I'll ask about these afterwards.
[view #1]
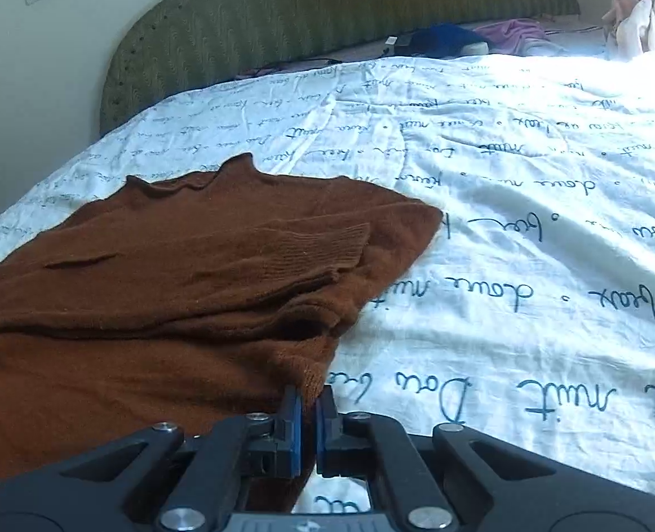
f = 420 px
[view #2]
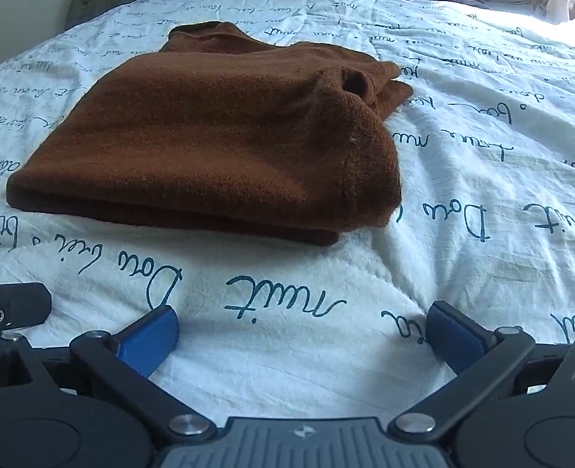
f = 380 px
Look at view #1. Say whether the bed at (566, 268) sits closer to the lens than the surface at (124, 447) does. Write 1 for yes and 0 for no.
0

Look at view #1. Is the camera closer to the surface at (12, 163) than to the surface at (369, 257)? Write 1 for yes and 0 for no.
0

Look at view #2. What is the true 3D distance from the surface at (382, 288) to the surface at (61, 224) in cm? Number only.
15.9

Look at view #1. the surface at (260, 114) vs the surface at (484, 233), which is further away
surface at (260, 114)

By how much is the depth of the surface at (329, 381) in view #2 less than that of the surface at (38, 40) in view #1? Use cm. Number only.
71.9

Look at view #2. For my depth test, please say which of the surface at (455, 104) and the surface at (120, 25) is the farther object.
surface at (120, 25)

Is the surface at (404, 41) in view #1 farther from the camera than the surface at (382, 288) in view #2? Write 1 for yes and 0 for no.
1

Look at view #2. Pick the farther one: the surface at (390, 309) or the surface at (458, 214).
surface at (458, 214)

